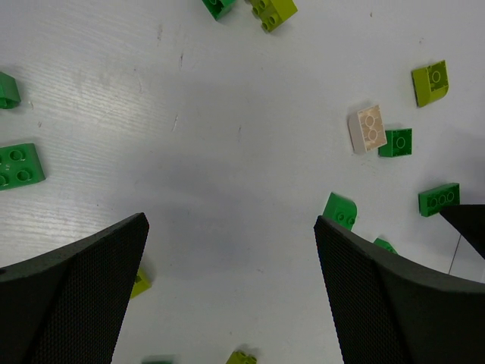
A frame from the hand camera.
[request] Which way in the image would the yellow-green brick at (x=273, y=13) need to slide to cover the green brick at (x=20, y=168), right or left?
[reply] left
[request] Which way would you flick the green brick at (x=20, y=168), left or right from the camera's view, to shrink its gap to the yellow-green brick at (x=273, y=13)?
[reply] right
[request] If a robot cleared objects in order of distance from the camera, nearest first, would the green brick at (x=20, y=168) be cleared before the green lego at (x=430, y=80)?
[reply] yes
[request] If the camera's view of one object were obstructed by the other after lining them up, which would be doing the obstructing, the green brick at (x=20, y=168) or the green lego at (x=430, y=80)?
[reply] the green brick
